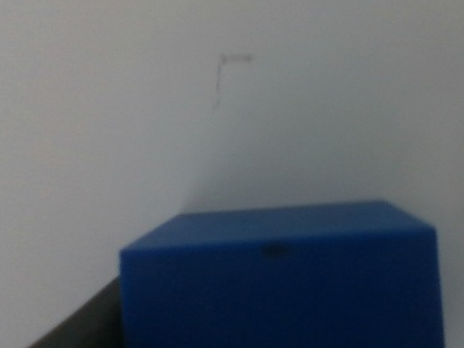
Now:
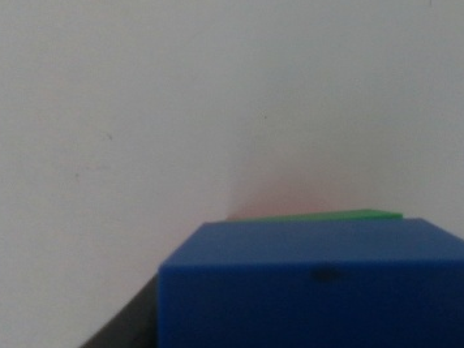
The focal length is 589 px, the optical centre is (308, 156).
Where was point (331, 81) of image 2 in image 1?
out of view
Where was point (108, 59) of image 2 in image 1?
out of view
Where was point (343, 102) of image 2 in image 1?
out of view
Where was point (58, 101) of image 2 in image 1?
out of view
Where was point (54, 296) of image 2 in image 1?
out of view
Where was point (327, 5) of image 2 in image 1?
out of view
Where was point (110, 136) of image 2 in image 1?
out of view
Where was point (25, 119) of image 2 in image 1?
out of view
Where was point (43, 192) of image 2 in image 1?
out of view
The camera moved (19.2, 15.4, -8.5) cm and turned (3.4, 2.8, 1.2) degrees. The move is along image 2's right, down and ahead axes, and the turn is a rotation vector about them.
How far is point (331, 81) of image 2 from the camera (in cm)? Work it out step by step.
Same point in image 1: out of view, so can't triangulate
Estimated depth ≈ 25.0 cm
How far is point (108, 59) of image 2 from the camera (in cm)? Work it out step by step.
Same point in image 1: out of view, so can't triangulate
Estimated depth ≈ 24.0 cm
